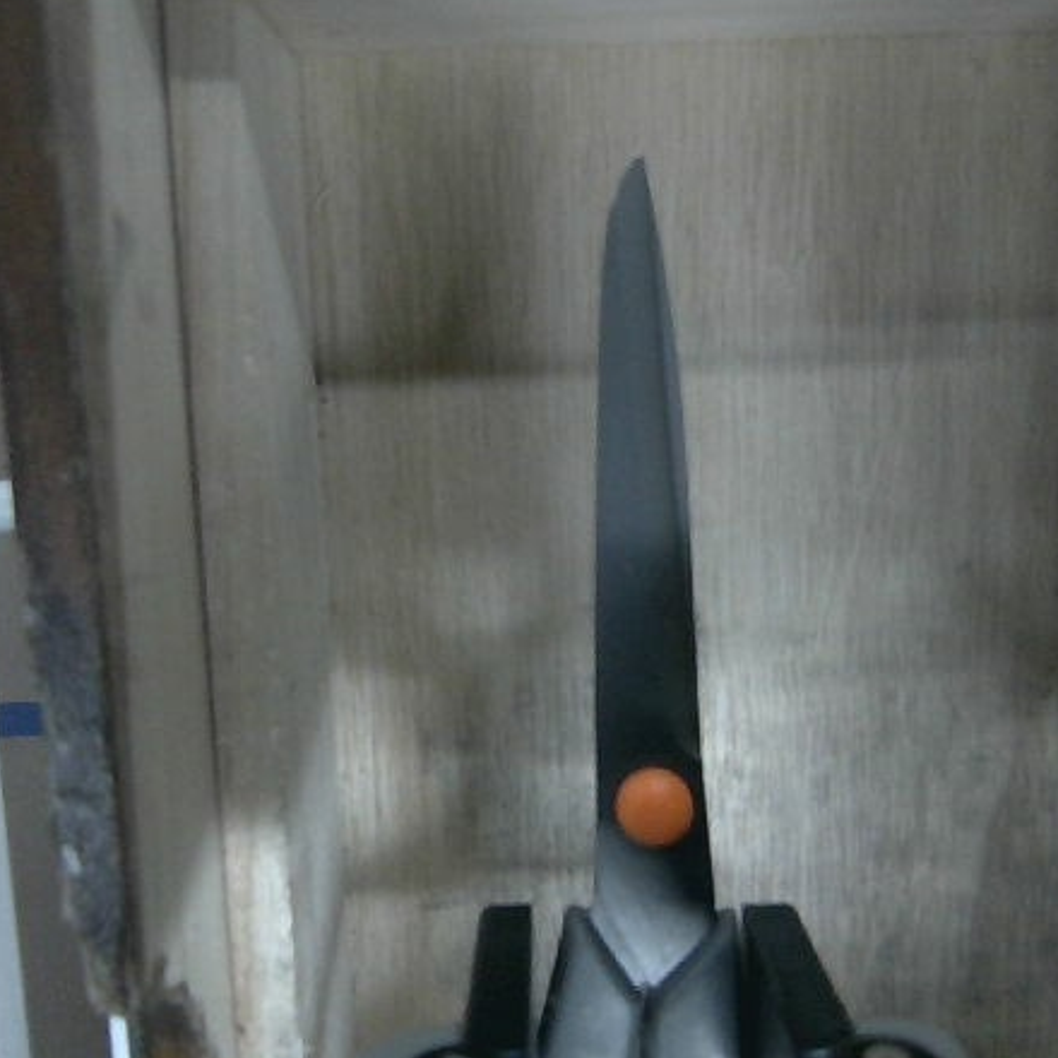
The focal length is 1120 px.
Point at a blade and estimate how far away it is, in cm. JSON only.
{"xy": [652, 912], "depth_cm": 14.3}
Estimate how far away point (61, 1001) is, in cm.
33.3
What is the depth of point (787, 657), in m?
0.196
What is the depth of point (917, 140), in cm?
18.3
